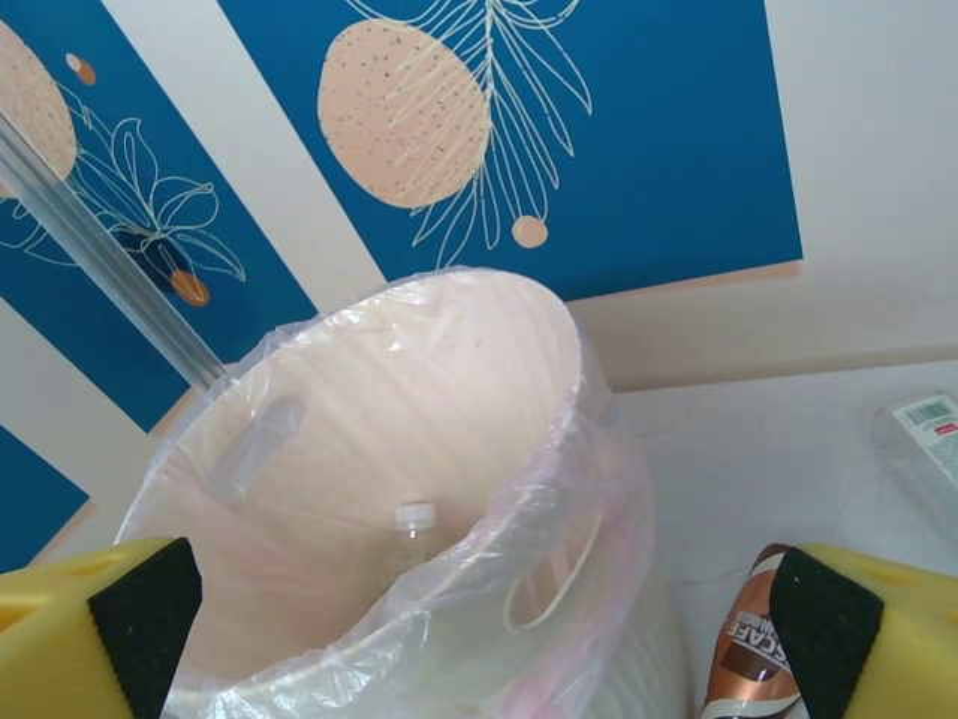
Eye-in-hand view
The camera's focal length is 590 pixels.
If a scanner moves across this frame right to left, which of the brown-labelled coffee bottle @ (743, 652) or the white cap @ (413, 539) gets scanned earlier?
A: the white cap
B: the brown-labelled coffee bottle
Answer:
B
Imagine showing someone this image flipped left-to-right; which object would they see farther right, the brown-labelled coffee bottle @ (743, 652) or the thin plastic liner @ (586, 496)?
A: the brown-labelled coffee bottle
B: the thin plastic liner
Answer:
B
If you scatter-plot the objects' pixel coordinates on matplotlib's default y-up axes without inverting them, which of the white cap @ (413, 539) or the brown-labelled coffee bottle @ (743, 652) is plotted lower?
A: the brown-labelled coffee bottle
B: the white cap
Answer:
B
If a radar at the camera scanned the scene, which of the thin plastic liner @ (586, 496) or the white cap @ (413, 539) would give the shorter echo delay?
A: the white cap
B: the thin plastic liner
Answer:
B
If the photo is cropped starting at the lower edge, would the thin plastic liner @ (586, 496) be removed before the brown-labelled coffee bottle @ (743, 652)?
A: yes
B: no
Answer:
B
